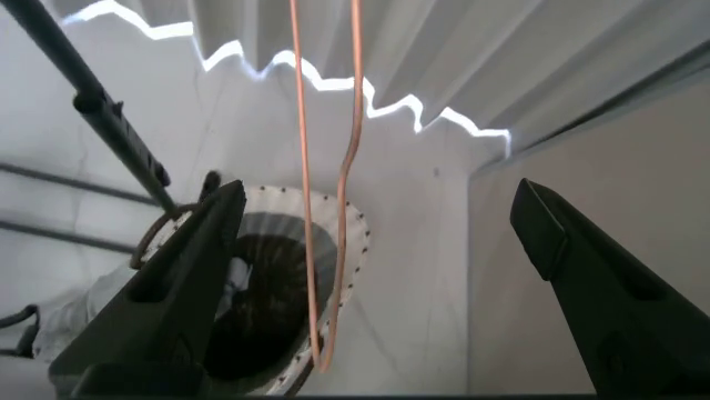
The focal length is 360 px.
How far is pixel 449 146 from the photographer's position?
52.24 inches

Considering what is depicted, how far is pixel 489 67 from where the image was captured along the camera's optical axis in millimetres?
1006

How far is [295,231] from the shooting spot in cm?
88.1

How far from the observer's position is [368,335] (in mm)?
1075

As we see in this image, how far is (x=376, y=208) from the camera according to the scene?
118.5cm

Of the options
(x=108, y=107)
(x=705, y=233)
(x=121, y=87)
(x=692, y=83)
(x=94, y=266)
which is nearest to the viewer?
(x=108, y=107)

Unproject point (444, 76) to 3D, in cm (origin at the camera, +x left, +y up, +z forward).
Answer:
(-27.7, 37.6, 107.5)

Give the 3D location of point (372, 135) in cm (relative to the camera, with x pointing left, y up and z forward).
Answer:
(-7.0, 23.1, 125.6)

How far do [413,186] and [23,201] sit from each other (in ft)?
3.690

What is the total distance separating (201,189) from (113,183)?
0.768 ft

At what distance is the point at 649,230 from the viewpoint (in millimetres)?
736

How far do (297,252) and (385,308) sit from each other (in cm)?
34.5

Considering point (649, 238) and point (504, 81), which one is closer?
point (649, 238)

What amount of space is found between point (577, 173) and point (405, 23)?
59.8 centimetres

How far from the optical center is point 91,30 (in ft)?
3.589

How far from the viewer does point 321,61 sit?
1142 mm

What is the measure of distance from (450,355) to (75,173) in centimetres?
122.3

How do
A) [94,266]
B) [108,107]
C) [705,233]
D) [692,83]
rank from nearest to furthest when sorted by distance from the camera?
[108,107] → [705,233] → [692,83] → [94,266]

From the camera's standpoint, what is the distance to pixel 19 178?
0.944m

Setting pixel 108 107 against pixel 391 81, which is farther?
pixel 391 81

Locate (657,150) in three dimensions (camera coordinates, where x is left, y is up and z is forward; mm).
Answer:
(-663, 110, 766)

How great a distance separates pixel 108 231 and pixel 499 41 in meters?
1.150

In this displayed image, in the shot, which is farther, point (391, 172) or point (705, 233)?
point (391, 172)
